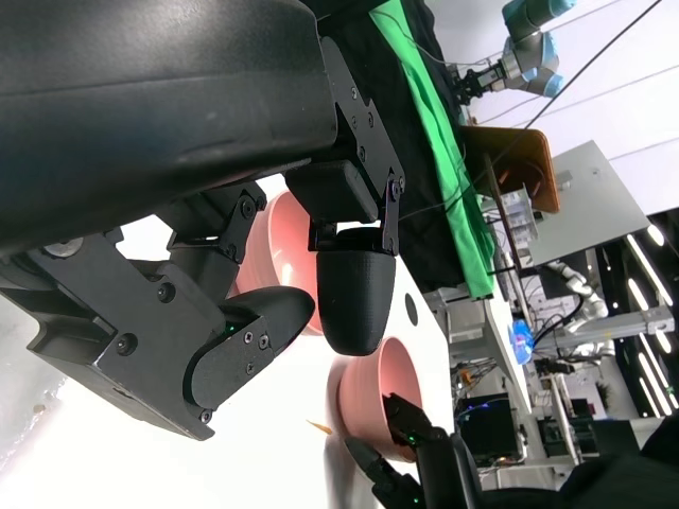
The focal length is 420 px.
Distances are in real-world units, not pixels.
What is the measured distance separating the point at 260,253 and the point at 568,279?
3232 mm

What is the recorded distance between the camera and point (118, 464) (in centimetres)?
19.9

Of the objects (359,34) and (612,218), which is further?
(612,218)

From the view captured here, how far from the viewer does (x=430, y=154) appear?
34.73 inches

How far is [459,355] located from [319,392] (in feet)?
4.442

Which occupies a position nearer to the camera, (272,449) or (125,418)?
(125,418)

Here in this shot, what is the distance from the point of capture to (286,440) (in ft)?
1.041

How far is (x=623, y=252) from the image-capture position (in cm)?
362.5

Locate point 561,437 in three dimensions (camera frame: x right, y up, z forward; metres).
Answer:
(1.734, -1.469, 3.339)

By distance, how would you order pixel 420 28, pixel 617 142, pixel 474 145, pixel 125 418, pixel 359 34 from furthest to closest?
1. pixel 617 142
2. pixel 474 145
3. pixel 420 28
4. pixel 359 34
5. pixel 125 418

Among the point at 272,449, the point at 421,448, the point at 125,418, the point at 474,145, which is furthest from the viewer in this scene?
the point at 474,145

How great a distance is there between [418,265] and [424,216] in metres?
0.150

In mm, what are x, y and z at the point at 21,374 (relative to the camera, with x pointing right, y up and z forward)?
(-135, -50, 174)

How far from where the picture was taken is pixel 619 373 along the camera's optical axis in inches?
151.18

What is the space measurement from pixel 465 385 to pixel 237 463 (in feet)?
9.800

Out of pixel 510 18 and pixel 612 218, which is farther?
pixel 612 218

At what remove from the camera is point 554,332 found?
115.69 inches

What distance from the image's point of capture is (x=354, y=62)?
75.2cm

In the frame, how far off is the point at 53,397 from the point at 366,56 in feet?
2.359

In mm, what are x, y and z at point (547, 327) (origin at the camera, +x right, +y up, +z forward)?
(1437, -517, 2969)

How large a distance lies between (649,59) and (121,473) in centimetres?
249.3

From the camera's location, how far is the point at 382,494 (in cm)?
34.3

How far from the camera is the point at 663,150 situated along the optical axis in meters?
2.142
